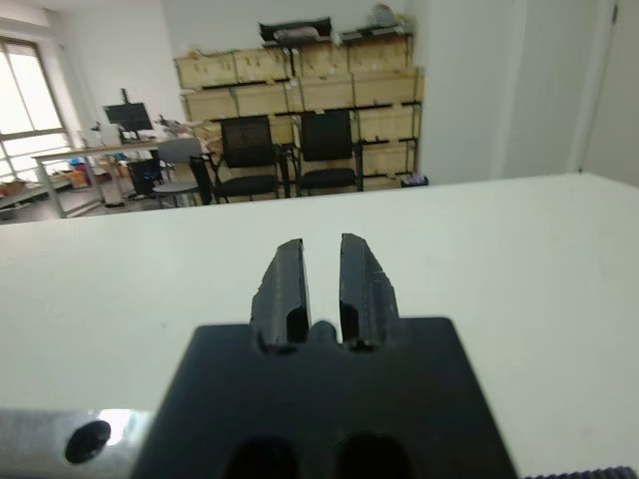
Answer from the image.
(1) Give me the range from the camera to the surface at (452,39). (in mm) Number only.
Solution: 1840
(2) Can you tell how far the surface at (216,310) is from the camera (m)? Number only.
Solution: 0.273
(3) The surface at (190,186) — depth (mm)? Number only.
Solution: 2038
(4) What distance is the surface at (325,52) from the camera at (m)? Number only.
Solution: 2.150
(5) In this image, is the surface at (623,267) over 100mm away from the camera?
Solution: Yes
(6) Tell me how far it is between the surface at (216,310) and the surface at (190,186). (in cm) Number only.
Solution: 203.3
